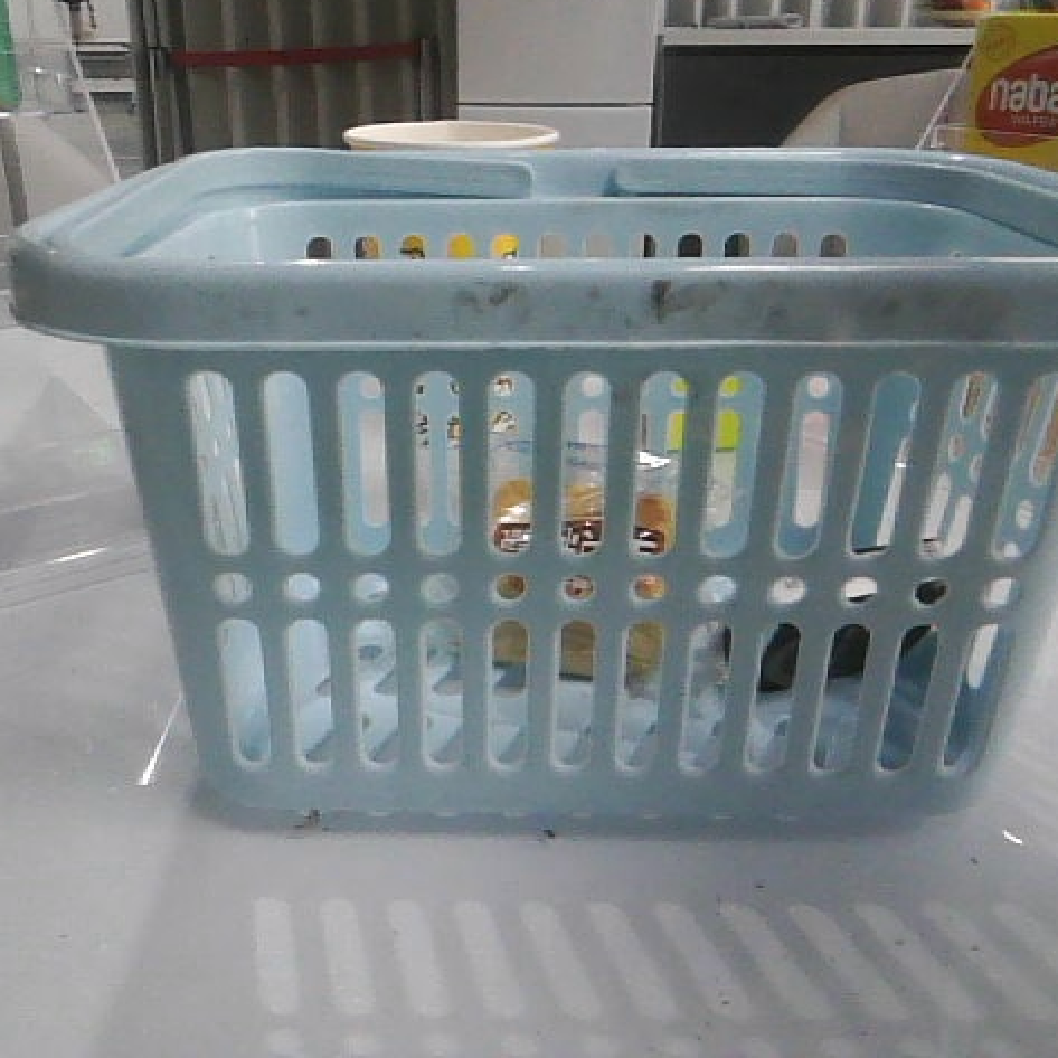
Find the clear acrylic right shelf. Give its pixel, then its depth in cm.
(949, 133), 66.6 cm
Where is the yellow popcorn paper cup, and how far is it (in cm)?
(444, 135), 68.0 cm
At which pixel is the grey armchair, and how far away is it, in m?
(895, 108), 1.628 m
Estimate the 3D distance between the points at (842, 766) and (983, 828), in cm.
5.7
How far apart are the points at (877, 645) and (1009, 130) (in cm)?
45.8
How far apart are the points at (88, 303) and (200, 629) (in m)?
0.102
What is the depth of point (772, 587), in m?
0.299
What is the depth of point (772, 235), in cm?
44.9
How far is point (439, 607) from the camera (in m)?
0.306
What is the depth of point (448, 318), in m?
0.248
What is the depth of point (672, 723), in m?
0.322
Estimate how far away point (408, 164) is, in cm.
44.8
